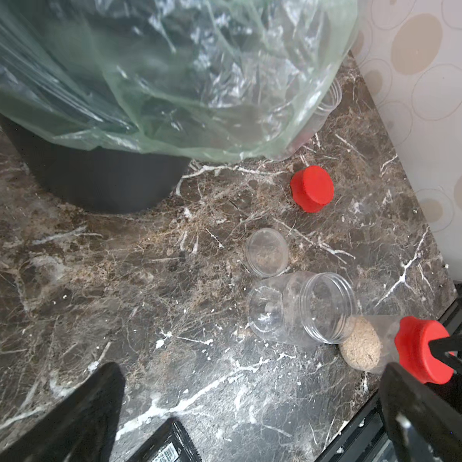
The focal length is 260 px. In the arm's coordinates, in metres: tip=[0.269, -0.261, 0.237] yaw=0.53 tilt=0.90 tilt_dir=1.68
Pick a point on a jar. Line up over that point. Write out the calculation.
Jar: pixel (301, 305)
Going straight down, the gripper lands at: (158, 344)
Error right in the picture ~ 0.106 m
Error up in the picture ~ 0.033 m
Picture right, in the arm's axes = (cos(yaw), sin(yaw)) = (cos(0.53), sin(0.53)) = (0.863, 0.506)
Picture up, in the arm's axes = (-sin(yaw), cos(yaw)) = (-0.506, 0.863)
Move = error right * picture right + error up * picture up = 0.106 * (0.863, 0.506) + 0.033 * (-0.506, 0.863) = (0.075, 0.082) m
Goal = tip + move = (0.269, -0.261) + (0.075, 0.082) = (0.344, -0.179) m
Length of the move = sqrt(0.075**2 + 0.082**2) = 0.111 m
Lined up before moving (within 0.02 m)? 0.111 >= 0.02, so no
